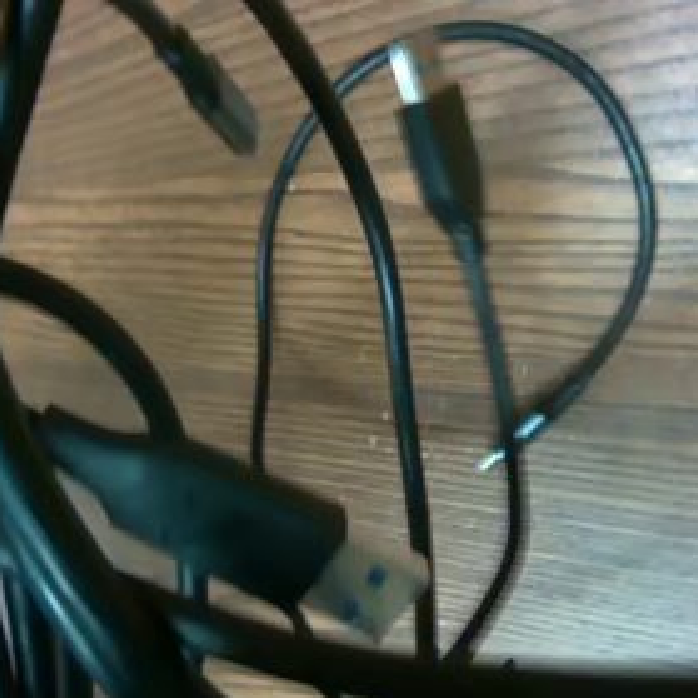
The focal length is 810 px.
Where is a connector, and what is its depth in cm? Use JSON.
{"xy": [434, 116], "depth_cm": 25.3}
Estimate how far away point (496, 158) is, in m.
0.256
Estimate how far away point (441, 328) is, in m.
0.276
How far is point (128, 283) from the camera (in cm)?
33.1
